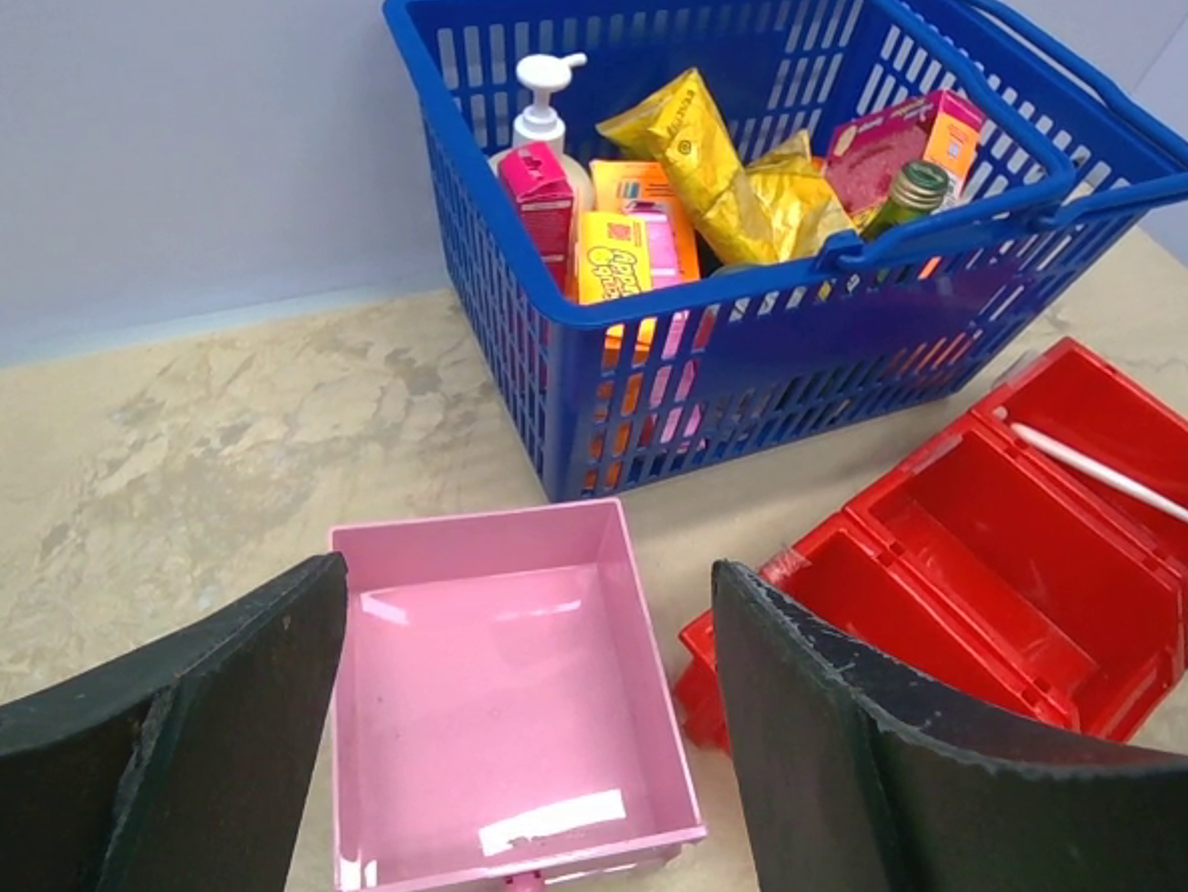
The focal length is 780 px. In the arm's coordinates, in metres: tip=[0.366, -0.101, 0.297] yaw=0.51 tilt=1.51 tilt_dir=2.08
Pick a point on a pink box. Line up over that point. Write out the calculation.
Pink box: at (509, 762)
Spot straight below the gripper: (506, 865)
Error right in the image ≈ -0.001 m
Error up in the image ≈ 0.046 m
Image right, in the arm's axes = (cos(yaw), sin(yaw)) = (cos(0.51), sin(0.51)) = (0.873, 0.488)
Image up, in the arm's axes = (-sin(yaw), cos(yaw)) = (-0.488, 0.873)
Move = error right × image right + error up × image up = -0.001 × (0.873, 0.488) + 0.046 × (-0.488, 0.873) = (-0.023, 0.040) m
Target = tip + move = (0.366, -0.101) + (-0.023, 0.040) = (0.343, -0.061) m
Distance to move = √((-0.023)² + 0.040²) = 0.046 m
Lined up before the move (within 0.02 m)? 0.046 ≥ 0.02, so no
